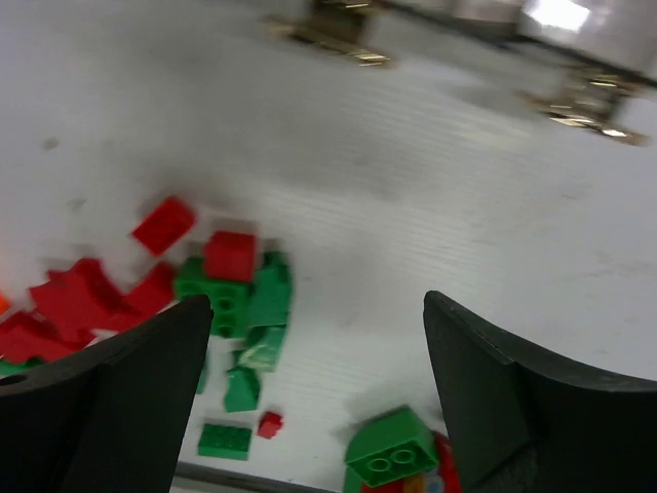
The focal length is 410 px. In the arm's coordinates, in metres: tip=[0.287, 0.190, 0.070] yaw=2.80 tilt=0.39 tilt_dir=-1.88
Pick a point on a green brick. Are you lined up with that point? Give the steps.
Green brick: pixel (393, 447)
Where the gripper would land: (320, 246)
Error right in the image ~ 0.041 m
Error up in the image ~ -0.127 m
Image right, in the arm's axes = (cos(yaw), sin(yaw)) = (cos(2.80), sin(2.80)) = (-0.942, 0.335)
Image up, in the arm's axes = (-sin(yaw), cos(yaw)) = (-0.335, -0.942)
Move = error right * image right + error up * image up = 0.041 * (-0.942, 0.335) + (-0.127) * (-0.335, -0.942) = (0.004, 0.133) m
Target = tip + move = (0.287, 0.190) + (0.004, 0.133) = (0.291, 0.323) m
Length of the move = sqrt(0.004**2 + 0.133**2) = 0.133 m
Lined up (within 0.02 m)? 0.133 >= 0.02, so no
